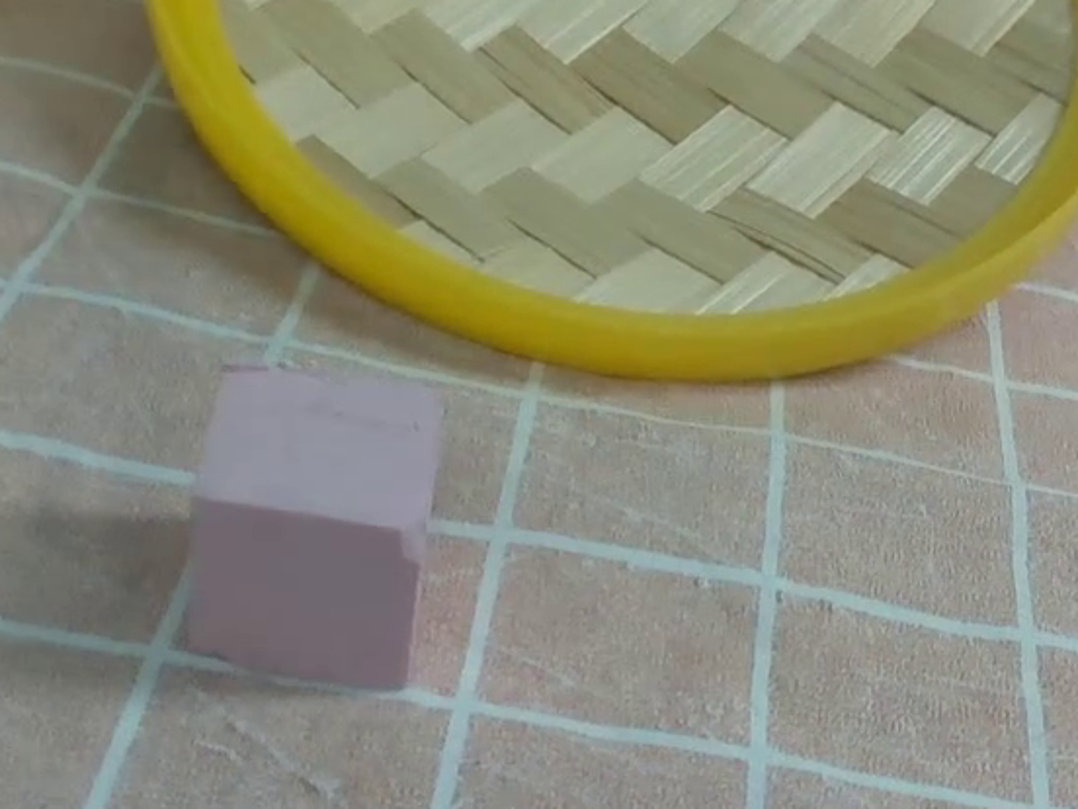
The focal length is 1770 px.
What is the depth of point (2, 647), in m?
0.276
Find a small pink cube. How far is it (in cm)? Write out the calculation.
Position in the image: (325, 442)
Edges: (289, 676), (330, 378)
Apparent size = √((330 - 289)² + (676 - 378)²) = 301 px
Actual size ≈ 4.8 cm
Depth = focal length × actual size / apparent size = 1770 × 4.8 / 301 = 28.2 cm
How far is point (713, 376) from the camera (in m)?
0.354
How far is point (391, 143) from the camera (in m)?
0.382
